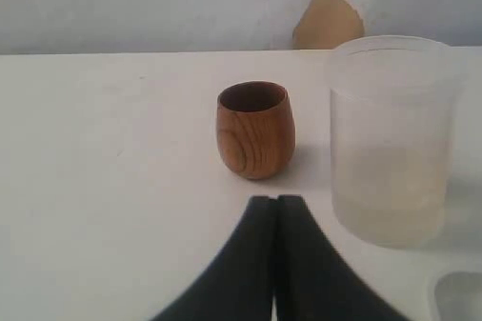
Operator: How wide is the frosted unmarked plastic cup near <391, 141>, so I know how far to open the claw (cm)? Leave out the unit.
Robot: 8.4
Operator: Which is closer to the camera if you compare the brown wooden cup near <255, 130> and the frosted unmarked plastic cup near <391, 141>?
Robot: frosted unmarked plastic cup
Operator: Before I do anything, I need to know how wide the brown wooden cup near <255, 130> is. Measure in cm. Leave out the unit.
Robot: 7.0
